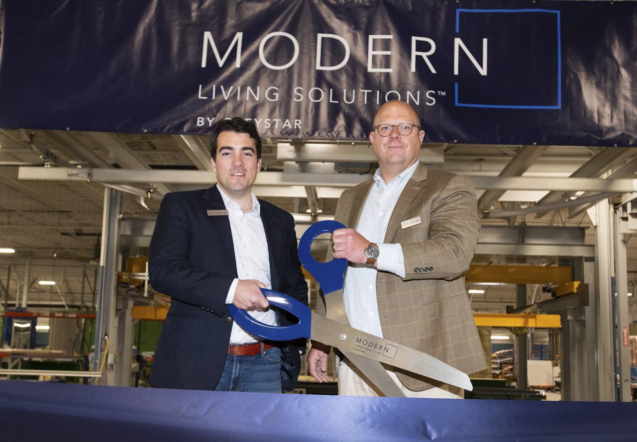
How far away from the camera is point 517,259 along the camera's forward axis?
748 centimetres

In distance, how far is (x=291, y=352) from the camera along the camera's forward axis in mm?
2072

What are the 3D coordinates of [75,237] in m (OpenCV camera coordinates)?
(-6.58, 0.46, 17.61)

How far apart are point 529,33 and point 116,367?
511 centimetres

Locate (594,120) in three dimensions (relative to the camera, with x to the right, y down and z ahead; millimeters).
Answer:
(1387, -505, 3264)

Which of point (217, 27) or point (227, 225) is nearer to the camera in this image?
point (227, 225)

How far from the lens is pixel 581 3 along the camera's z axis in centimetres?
327

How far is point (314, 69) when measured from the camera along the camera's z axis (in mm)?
3309

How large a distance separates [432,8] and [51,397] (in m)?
2.74

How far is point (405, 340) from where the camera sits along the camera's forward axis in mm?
1930

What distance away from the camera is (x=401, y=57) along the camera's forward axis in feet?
10.7

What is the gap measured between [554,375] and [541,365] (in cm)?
165

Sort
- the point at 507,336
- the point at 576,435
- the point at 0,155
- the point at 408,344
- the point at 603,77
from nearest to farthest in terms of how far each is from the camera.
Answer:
the point at 576,435 < the point at 408,344 < the point at 603,77 < the point at 0,155 < the point at 507,336

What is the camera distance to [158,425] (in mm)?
1169

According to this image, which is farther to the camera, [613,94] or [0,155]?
[0,155]

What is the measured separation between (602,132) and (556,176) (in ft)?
11.5

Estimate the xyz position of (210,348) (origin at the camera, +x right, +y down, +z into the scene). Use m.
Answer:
(-0.31, 0.36, 1.85)

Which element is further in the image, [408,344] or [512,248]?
[512,248]

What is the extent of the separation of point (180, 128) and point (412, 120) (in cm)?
152

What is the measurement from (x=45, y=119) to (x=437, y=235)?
226cm

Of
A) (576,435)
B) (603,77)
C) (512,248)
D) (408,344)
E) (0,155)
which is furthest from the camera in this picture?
(0,155)

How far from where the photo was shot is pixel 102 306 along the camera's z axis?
5.72m

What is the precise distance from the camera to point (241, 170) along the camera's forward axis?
2.01 m
